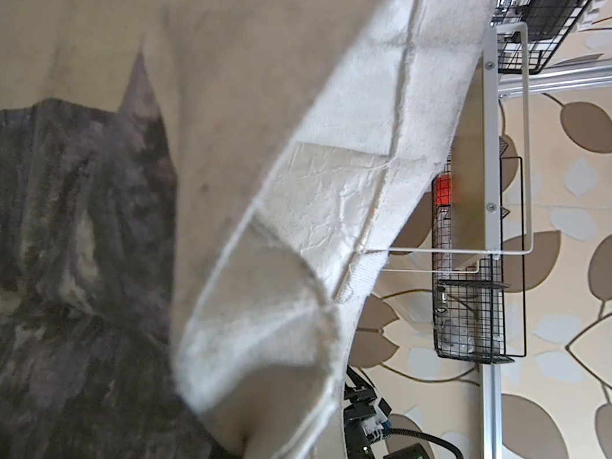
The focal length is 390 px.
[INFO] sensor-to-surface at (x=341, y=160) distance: 149 millimeters.
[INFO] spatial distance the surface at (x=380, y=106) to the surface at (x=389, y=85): 7 millimeters.
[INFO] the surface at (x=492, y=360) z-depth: 764 millimeters.
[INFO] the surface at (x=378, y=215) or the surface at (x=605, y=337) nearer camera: The surface at (x=378, y=215).
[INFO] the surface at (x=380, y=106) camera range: 154 millimeters.
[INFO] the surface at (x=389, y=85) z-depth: 152 millimeters.
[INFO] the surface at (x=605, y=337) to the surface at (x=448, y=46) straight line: 812 millimeters.
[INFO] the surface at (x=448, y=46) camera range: 167 millimeters.
